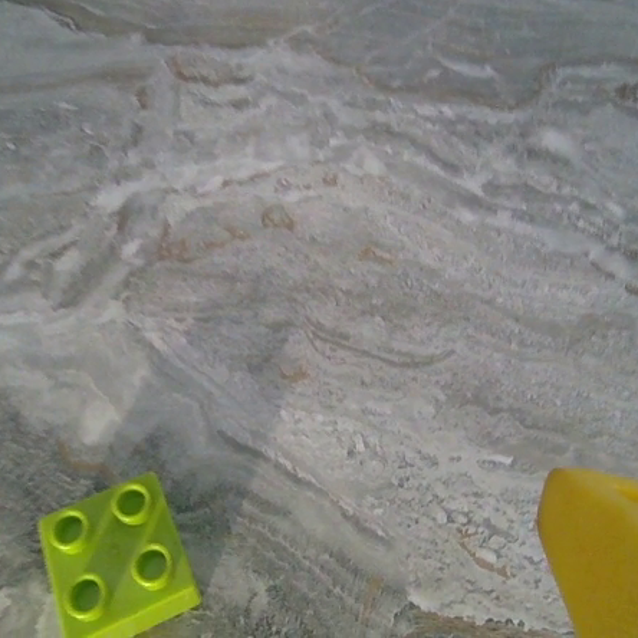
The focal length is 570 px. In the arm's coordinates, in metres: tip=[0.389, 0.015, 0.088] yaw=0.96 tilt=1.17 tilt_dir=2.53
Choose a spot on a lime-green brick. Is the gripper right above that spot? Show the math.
Lime-green brick: pixel (119, 556)
Where the gripper would land: (255, 608)
Offset right in the picture ~ -0.033 m
Offset up in the picture ~ 0.007 m
Picture right, in the arm's axes = (cos(yaw), sin(yaw)) = (cos(0.96), sin(0.96)) = (0.574, 0.819)
Picture up, in the arm's axes = (-sin(yaw), cos(yaw)) = (-0.819, 0.574)
Move = offset right * picture right + offset up * picture up = -0.033 * (0.574, 0.819) + 0.007 * (-0.819, 0.574) = (-0.025, -0.023) m
Goal = tip + move = (0.389, 0.015) + (-0.025, -0.023) = (0.364, -0.008) m
Distance to move = sqrt((-0.025)**2 + (-0.023)**2) = 0.034 m
Lined up (within 0.02 m)? 0.034 >= 0.02, so no
